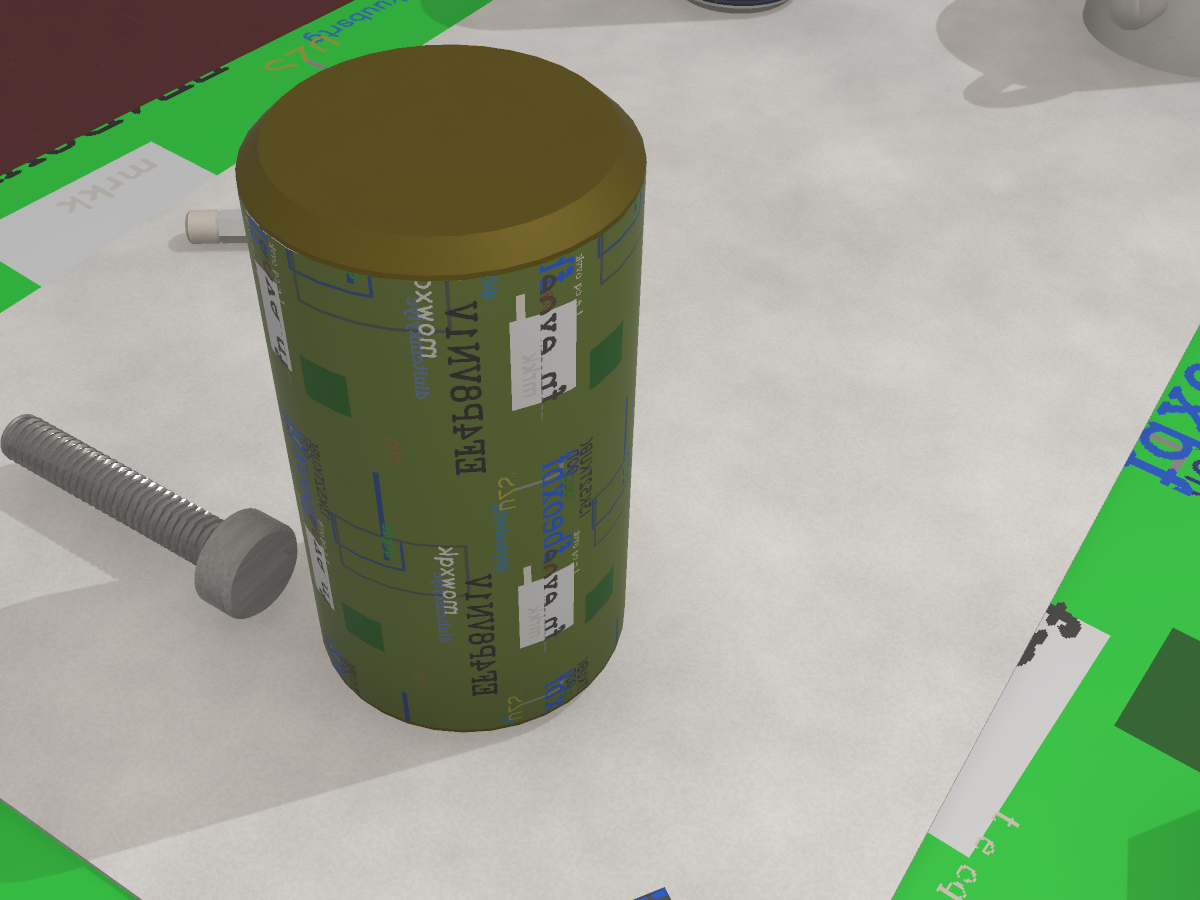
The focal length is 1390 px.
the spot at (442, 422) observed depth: 22 centimeters
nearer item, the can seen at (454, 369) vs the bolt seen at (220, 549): the can
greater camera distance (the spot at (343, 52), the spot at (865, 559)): the spot at (343, 52)
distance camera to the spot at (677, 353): 37 centimeters
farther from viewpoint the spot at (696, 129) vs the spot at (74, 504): the spot at (696, 129)
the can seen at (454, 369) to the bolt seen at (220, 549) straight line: 10 centimeters
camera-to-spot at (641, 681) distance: 29 centimeters
